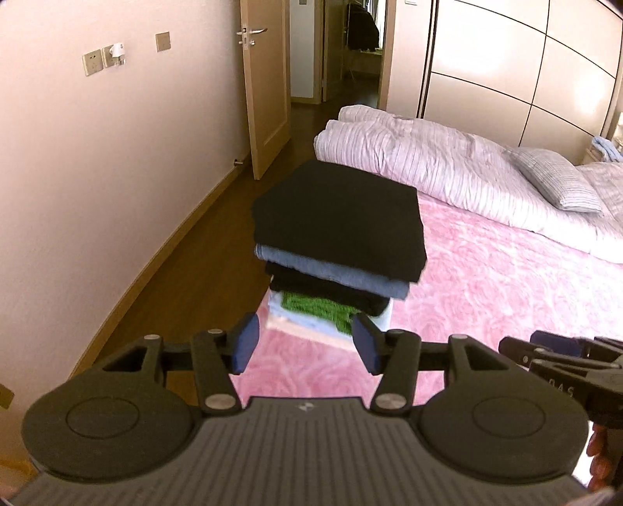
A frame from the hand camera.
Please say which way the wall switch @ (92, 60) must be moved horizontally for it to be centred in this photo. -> right
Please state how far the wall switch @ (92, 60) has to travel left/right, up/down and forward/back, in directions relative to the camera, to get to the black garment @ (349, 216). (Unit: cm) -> right: 82.8 cm, down: 62.7 cm and back: 21.3 cm
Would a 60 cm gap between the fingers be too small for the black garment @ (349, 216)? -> no
